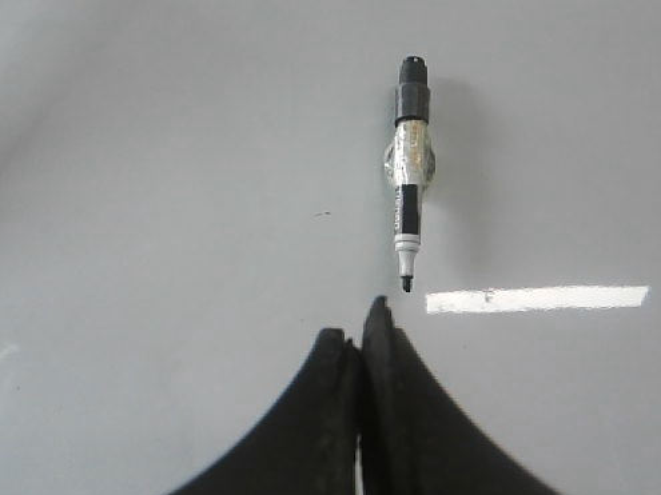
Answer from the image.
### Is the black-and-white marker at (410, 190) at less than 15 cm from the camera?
No

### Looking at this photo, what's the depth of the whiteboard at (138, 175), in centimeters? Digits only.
39.8

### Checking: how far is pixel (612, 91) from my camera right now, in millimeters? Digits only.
381

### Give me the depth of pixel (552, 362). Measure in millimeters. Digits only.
356

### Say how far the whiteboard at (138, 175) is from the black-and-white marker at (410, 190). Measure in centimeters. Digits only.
16.5

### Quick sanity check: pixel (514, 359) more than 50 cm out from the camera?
No

